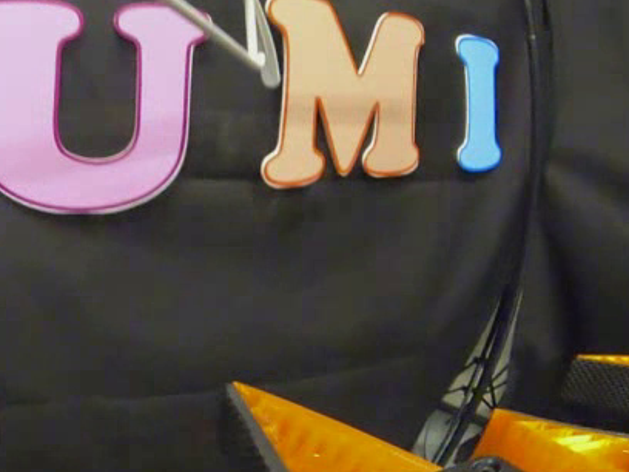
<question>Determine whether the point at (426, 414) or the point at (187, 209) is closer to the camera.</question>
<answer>the point at (187, 209)</answer>
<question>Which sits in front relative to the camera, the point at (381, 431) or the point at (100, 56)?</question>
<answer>the point at (100, 56)</answer>
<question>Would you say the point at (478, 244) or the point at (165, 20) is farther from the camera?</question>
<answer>the point at (478, 244)</answer>
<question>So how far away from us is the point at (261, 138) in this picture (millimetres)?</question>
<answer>approximately 606 mm</answer>
